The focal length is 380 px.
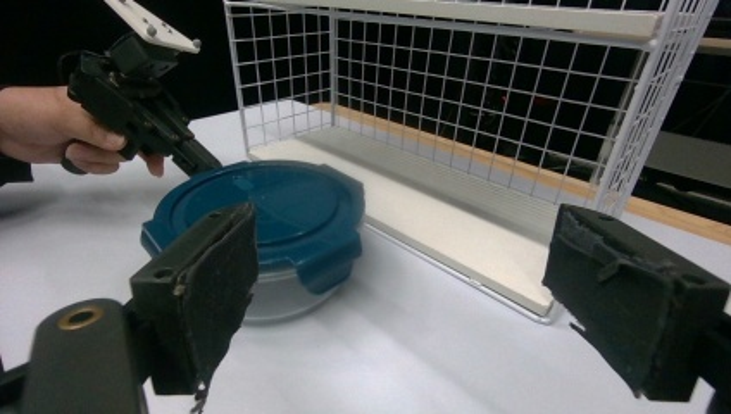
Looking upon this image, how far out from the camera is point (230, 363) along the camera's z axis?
0.766 ft

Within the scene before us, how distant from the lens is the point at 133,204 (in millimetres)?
392

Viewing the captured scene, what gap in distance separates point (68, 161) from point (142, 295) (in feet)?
1.159

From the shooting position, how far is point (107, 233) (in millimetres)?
347

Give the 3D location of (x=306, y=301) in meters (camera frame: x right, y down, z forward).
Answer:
(-0.039, 0.063, 0.254)

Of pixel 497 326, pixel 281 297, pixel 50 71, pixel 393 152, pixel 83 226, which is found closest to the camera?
pixel 281 297

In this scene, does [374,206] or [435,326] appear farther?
[374,206]

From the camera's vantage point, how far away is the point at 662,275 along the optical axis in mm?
65

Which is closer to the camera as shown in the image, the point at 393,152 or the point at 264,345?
the point at 264,345

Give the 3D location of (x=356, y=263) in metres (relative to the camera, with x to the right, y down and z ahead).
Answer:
(-0.007, 0.047, 0.323)

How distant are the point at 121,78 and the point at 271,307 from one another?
227mm

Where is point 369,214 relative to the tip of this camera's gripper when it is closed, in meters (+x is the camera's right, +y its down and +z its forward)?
(-0.003, -0.002, 0.252)

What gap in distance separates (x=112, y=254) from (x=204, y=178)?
110mm

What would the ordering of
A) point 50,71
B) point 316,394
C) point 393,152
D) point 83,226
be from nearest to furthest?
point 316,394
point 83,226
point 393,152
point 50,71

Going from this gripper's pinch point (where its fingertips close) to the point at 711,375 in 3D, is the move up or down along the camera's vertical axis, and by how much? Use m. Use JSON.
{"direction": "down", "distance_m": 0.020}

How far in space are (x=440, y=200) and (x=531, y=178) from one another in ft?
0.475

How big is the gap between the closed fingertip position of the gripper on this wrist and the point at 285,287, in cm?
14.0

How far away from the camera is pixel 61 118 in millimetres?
304

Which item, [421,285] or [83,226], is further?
[83,226]

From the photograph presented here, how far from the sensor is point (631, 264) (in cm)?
7.1

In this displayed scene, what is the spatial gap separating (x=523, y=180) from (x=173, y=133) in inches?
15.02

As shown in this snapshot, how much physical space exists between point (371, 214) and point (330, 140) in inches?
7.90

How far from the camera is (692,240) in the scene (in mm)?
376

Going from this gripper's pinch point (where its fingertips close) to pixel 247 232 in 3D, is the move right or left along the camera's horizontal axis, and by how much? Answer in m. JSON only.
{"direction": "left", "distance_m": 0.037}

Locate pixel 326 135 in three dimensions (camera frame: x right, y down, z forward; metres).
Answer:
(-0.054, -0.106, 0.546)

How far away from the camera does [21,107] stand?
0.302 metres

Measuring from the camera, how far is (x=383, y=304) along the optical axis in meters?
0.281
